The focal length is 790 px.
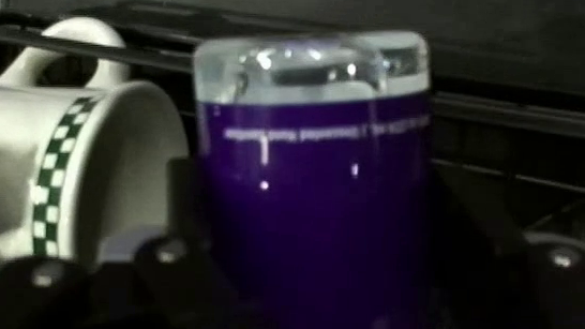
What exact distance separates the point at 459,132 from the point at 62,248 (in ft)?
0.461

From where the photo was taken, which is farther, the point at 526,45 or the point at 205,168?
the point at 526,45

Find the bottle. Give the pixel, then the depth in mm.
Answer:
(317, 190), 144 mm

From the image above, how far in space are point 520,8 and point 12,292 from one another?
23.9 centimetres

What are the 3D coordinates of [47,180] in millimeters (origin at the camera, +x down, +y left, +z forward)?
(5, 74, 231)

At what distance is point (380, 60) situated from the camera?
14.7cm

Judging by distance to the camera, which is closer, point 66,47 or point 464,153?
point 66,47

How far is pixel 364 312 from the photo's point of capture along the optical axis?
14.9 centimetres

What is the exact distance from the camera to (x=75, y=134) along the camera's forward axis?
23.6 centimetres

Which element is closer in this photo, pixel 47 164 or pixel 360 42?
pixel 360 42

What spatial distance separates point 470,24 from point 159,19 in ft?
0.420

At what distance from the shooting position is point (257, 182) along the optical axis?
146mm

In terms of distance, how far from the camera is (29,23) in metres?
0.308

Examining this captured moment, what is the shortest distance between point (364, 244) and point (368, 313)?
0.013 m

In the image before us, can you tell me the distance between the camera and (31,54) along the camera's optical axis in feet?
0.945

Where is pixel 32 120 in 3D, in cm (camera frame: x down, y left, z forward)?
(-1.4, 8.4, 24.5)

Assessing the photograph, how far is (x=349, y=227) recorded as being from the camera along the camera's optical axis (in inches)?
5.76

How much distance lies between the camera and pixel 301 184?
144mm
